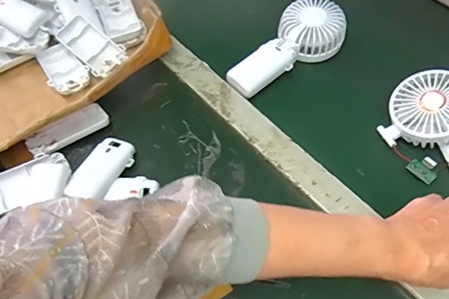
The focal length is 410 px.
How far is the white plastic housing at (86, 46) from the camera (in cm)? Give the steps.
Endpoints: (67, 22), (115, 68)
Actual size ≈ 8.6 cm
Size in pixels = √((115 − 67)² + (68 − 22)²) = 66 px
Distance from the camera = focal length × actual size ÷ size in pixels = 410 × 8.6 ÷ 66 = 53.4 cm
